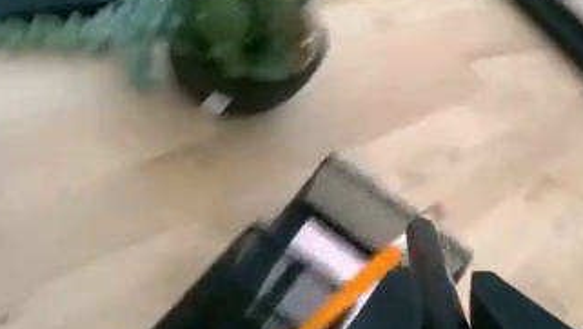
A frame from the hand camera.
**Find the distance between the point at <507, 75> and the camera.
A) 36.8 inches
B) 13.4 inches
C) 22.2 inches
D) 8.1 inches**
C

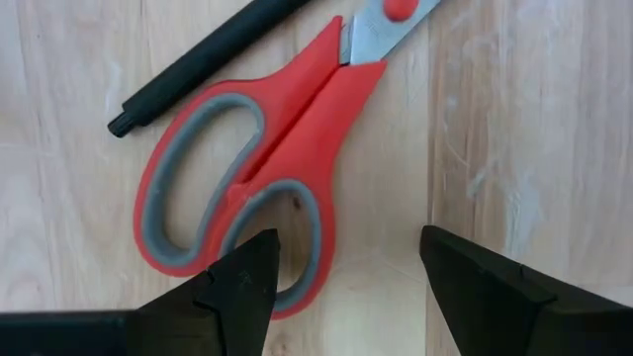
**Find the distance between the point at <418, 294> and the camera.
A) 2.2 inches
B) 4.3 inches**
B

